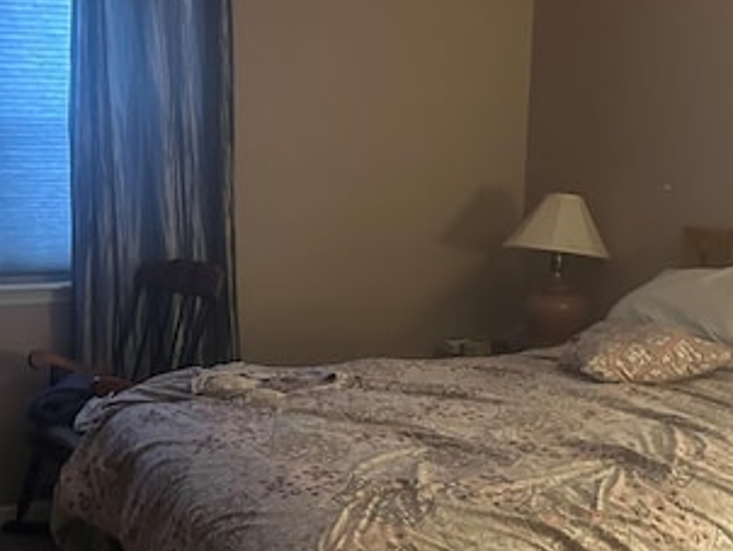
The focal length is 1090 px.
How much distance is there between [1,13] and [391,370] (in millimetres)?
1835

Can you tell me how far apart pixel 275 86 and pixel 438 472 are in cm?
228

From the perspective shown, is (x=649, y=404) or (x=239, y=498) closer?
(x=239, y=498)

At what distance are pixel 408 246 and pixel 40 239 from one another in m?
1.50

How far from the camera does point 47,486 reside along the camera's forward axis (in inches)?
149

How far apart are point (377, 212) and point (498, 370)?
1298mm

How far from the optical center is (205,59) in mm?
3926

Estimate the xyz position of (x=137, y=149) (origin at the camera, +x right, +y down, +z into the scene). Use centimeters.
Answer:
(-81, -45, 383)

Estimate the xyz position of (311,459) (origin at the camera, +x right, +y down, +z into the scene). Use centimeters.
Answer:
(-12, 39, 228)

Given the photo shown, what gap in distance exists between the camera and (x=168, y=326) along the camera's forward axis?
3.79m

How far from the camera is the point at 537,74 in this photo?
15.1ft

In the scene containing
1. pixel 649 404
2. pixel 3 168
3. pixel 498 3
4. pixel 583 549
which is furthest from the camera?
pixel 498 3

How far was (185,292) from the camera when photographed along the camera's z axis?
3.69 m

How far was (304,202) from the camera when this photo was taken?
4.25 meters

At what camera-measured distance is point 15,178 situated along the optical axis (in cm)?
375

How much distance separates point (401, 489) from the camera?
6.85 feet

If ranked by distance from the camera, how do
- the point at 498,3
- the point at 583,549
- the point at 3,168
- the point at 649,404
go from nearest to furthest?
the point at 583,549 < the point at 649,404 < the point at 3,168 < the point at 498,3

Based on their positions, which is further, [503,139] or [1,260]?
[503,139]

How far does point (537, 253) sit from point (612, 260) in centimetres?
39

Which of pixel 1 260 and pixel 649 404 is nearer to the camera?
pixel 649 404

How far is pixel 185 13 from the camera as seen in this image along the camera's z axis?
153 inches

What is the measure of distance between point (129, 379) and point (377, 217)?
4.01 feet

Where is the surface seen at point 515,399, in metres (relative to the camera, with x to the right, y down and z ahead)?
(0.38, 0.33, 2.90)
